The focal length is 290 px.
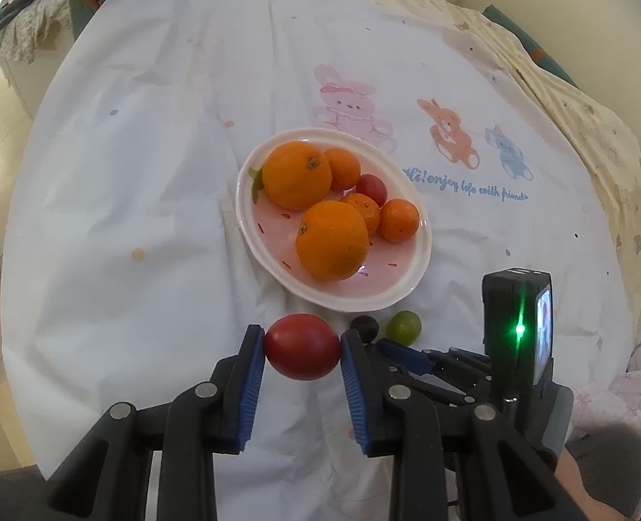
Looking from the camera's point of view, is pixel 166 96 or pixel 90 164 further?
pixel 166 96

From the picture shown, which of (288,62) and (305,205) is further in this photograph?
(288,62)

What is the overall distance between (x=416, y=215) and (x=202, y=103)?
253mm

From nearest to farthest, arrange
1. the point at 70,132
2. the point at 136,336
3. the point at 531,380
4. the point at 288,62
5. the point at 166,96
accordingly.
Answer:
the point at 531,380 < the point at 136,336 < the point at 70,132 < the point at 166,96 < the point at 288,62

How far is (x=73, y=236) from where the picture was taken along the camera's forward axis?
16.7 cm

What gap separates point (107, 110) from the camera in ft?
0.70

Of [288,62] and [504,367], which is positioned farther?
[288,62]

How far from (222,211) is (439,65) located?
0.58 metres

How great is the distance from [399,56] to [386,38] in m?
0.07

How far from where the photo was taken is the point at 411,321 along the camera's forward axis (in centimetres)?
24.8

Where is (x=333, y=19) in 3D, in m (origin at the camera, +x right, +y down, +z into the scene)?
(0.035, -0.476, 0.425)

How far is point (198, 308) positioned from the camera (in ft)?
0.64

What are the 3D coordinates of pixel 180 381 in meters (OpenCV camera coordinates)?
(-0.095, 0.084, 0.170)

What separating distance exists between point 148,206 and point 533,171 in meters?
0.65

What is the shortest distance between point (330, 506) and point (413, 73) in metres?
0.62

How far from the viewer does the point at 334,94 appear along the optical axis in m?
0.35

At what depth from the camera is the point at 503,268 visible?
33.1 centimetres

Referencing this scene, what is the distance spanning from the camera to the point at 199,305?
0.643ft

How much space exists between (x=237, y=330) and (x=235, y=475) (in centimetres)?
11.2

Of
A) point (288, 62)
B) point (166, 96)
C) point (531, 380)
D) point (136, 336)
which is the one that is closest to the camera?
point (531, 380)

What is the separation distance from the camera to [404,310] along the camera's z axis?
0.26 m

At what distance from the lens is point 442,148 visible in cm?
37.4

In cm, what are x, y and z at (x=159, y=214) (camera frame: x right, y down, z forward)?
(-12.6, -3.7, 20.2)
